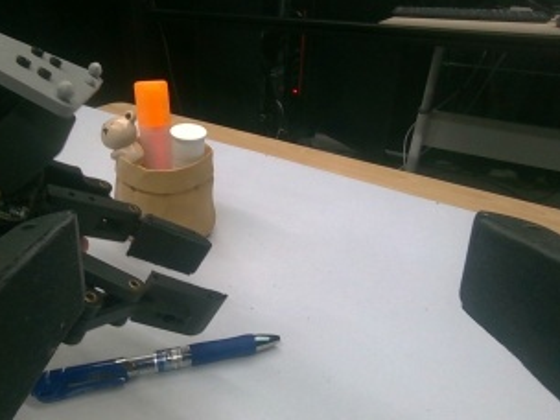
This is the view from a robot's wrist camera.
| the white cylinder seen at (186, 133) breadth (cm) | 2.2 |
